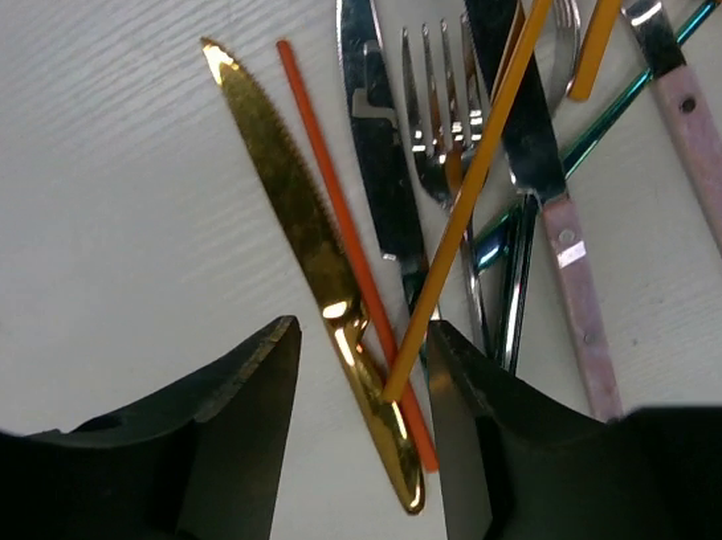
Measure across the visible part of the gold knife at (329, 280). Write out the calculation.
Actual span ≈ 20.2 cm
Endpoints: (231, 55), (423, 494)
Span in the image = √((423 - 231)² + (494 - 55)²) = 479 px
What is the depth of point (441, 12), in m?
0.169
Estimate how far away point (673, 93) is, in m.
0.171
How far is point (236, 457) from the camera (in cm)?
8.8
